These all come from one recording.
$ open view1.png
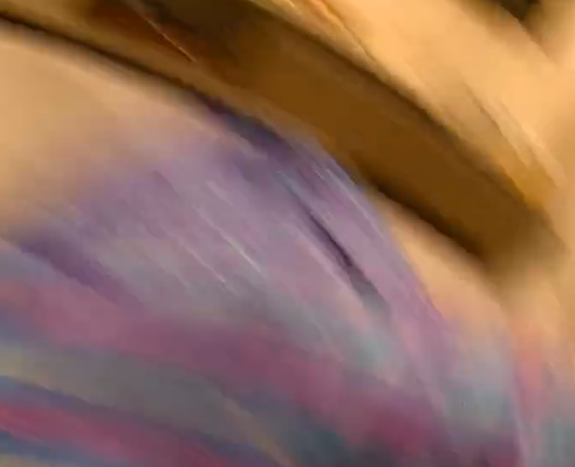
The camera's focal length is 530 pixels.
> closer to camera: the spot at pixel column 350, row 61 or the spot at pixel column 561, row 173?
The spot at pixel column 350, row 61.
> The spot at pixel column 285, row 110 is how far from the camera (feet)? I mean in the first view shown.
4.6 feet.
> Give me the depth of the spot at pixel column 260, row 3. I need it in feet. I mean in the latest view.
4.1 feet.
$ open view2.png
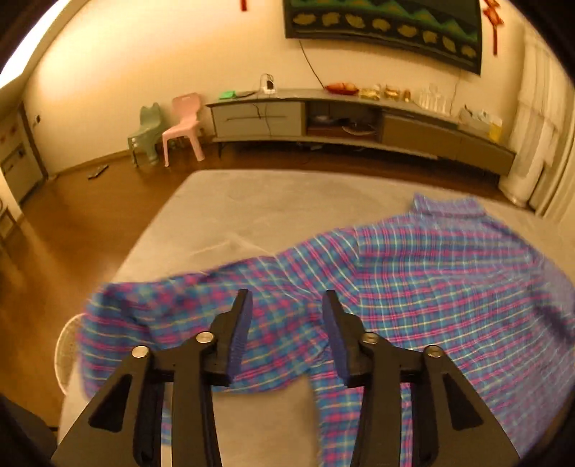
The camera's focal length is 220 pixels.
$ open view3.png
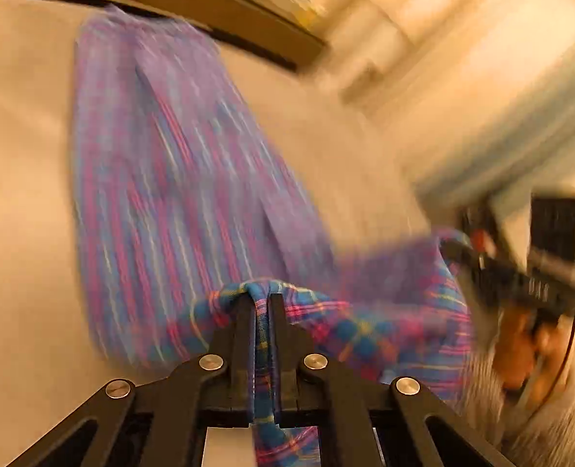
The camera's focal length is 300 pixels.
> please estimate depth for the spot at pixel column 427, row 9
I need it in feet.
4.4 feet.
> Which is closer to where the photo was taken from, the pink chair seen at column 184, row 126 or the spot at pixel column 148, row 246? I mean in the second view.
The spot at pixel column 148, row 246.
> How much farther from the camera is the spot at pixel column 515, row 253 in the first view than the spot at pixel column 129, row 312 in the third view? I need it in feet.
5.1 feet.
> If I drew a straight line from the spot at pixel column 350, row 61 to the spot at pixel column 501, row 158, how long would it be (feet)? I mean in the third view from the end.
2.1 feet.
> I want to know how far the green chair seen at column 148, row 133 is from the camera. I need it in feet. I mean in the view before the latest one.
4.7 feet.
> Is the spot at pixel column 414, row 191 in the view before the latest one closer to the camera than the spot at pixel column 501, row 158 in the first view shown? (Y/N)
Y.
